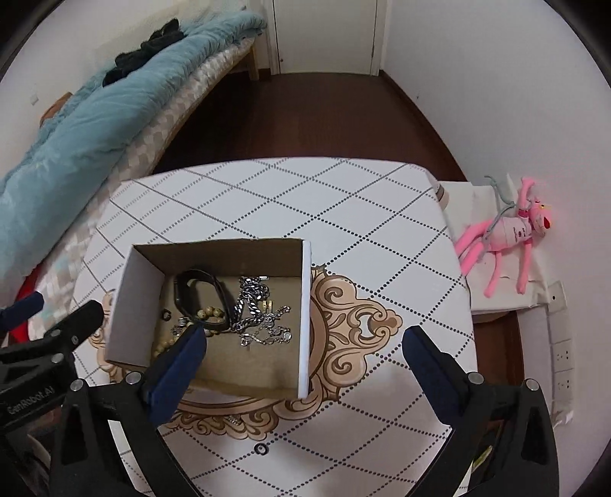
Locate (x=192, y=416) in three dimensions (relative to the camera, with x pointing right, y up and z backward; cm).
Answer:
(-11.1, -15.6, -17.7)

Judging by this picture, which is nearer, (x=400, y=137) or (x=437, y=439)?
(x=437, y=439)

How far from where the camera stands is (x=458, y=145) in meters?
0.801

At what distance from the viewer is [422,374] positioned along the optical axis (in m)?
0.080

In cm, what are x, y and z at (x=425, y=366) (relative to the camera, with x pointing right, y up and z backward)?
(4.9, -4.3, -7.9)

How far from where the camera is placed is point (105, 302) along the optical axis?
0.232 m

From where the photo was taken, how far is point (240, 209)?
0.287 metres

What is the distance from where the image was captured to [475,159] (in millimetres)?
705

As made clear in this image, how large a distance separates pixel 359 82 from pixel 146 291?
6.471 ft

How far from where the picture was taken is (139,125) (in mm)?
363

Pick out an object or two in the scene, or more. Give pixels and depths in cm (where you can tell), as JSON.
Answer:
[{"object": "pink plush toy", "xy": [512, 233]}, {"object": "small dark ring", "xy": [166, 314]}, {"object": "tan bead bracelet", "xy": [208, 314]}, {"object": "small black ring", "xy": [261, 449]}, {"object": "patterned white table", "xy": [344, 214], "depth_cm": 27.8}, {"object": "teal quilt", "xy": [96, 115]}]

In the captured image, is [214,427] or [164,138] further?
[164,138]

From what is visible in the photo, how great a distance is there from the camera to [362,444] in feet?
0.539

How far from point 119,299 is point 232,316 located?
0.115 metres

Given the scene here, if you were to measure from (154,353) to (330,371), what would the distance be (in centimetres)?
18.4

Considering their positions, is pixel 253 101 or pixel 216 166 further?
pixel 253 101

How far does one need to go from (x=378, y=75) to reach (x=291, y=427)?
2.312 meters

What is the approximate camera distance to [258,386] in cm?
19.4
